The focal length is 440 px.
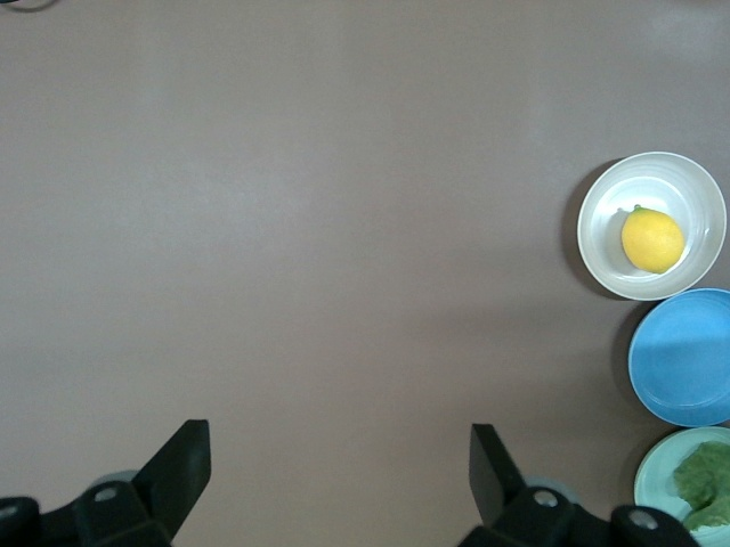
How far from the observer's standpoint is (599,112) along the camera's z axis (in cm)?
59.3

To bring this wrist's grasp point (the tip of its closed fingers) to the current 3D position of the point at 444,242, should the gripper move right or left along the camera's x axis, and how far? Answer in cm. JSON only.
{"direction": "right", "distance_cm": 11.5}

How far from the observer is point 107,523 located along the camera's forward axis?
99mm

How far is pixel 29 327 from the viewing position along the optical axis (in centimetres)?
62.9

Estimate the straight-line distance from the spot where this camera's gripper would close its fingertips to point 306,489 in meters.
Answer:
0.556

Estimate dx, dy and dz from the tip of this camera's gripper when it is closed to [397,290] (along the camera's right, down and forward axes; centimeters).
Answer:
(5.1, -4.6, 45.7)

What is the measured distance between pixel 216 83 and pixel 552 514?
0.635 metres

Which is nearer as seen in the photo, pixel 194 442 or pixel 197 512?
pixel 194 442

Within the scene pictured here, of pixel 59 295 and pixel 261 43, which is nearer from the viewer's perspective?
pixel 261 43

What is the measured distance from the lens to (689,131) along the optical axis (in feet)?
1.950

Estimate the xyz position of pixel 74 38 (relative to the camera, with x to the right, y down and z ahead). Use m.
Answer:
(-0.392, -0.321, 0.586)

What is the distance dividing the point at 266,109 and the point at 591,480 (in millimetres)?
708

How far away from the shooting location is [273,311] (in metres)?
0.625

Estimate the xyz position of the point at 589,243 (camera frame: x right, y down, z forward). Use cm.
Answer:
(29.9, -4.8, 59.7)

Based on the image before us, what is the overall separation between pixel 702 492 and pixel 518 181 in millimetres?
526

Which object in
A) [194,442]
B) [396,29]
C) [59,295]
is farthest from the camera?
[59,295]

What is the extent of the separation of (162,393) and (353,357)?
0.283 meters

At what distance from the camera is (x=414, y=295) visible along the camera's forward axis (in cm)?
62.2

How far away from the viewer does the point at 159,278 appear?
0.621m

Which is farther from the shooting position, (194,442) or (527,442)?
(527,442)

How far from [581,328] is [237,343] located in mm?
490

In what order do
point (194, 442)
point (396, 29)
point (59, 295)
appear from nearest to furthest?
point (194, 442) < point (396, 29) < point (59, 295)

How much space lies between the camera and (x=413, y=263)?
24.30 inches

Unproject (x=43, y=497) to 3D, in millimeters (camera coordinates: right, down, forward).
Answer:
(-485, 328, 656)

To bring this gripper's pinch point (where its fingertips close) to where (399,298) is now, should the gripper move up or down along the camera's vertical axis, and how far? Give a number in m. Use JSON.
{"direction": "up", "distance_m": 0.035}

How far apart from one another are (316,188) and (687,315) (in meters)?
0.548

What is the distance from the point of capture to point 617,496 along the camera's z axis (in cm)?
65.3
